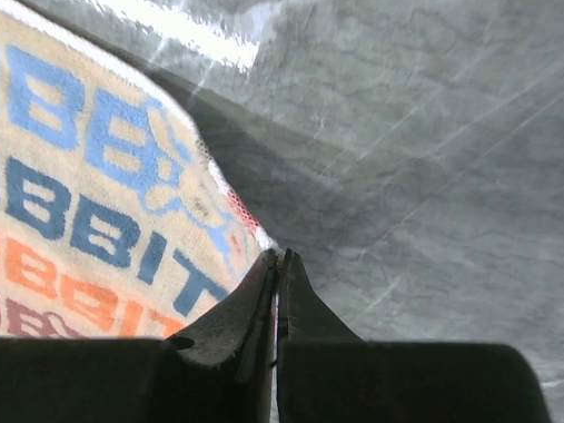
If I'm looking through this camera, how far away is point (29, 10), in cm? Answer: approx. 17.1cm
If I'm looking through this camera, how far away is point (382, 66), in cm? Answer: approx. 14.9cm
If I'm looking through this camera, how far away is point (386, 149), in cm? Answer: approx. 16.5cm
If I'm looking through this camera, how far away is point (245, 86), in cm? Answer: approx. 16.6cm
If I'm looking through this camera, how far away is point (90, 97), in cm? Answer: approx. 18.6cm
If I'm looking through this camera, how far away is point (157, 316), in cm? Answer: approx. 26.0cm
